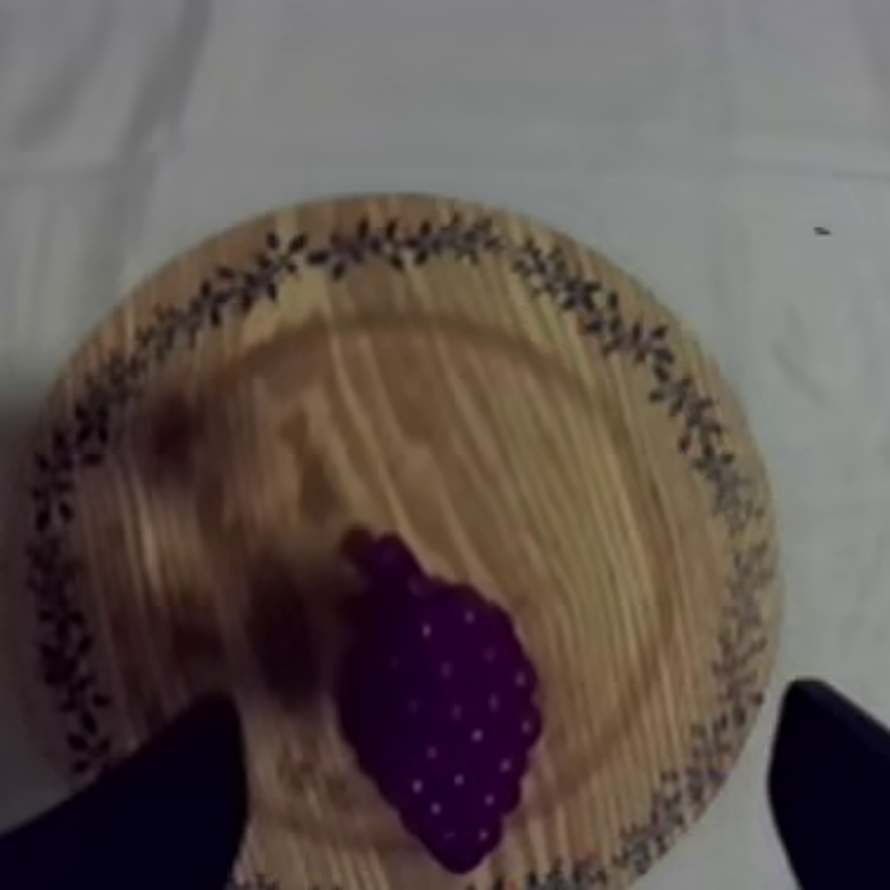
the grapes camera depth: 36.1 cm
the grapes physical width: 9.0 cm
